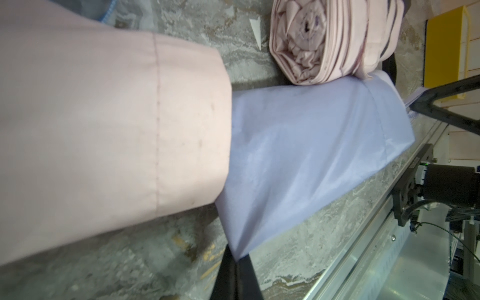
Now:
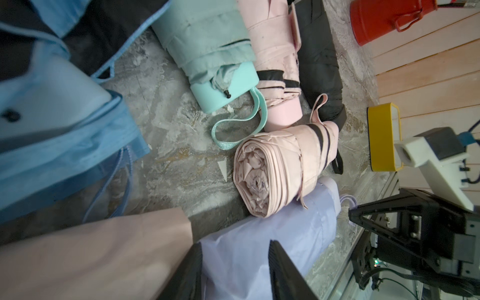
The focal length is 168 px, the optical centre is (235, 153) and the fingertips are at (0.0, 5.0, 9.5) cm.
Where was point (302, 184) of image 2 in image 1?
[365, 44]
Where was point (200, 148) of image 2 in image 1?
out of view
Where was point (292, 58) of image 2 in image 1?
out of view
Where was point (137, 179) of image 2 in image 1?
[149, 3]
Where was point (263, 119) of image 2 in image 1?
out of view
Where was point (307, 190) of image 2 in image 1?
[367, 62]
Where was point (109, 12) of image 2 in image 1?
out of view
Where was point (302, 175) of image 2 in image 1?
[367, 28]
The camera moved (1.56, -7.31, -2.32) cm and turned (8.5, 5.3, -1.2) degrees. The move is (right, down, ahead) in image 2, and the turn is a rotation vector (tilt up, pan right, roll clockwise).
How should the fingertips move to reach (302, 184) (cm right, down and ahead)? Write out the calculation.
Match in image 1: (365, 44)
Lens distortion: small
Without the rotation = (365, 44) rotated by (-8.5, -5.3, 1.2) degrees = (335, 84)
Shift in y = 84 − 184 = -100 px
Pixels from centre = 84 − 153 = -69 px
Depth = (focal length × move down − pixels from centre × move ahead) / shift = (168 × (-7.31) − (-69) × (-2.32)) / (-100) = (-1228.08 − 160.08) / (-100) = -1388.16 / (-100) = 13.9 cm
Right of the camera ≈ 5.5 cm
Down from the camera ≈ 2.4 cm
Offset = (right, down, depth) − fingertips = (5.5, 2.4, 13.9) − (0.0, 5.0, 9.5) = (5.5, -2.6, 4.4) cm
Would the fingertips close on that exact spot? no
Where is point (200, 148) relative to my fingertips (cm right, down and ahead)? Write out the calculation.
Match in image 1: out of view, so can't triangulate
Estimated depth ≈ 13.8 cm
Right of the camera = (x − centre x) × depth / focal length = (200 − 235) × 13.8 / 168 = -2.9 cm
Down from the camera = (y − centre y) × depth / focal length = (148 − 153) × 13.8 / 168 = -0.4 cm
Offset = (right, down, depth) − fingertips = (-2.9, -0.4, 13.8) − (0.0, 5.0, 9.5) = (-2.9, -5.4, 4.3) cm
Would the fingertips close on that exact spot? no
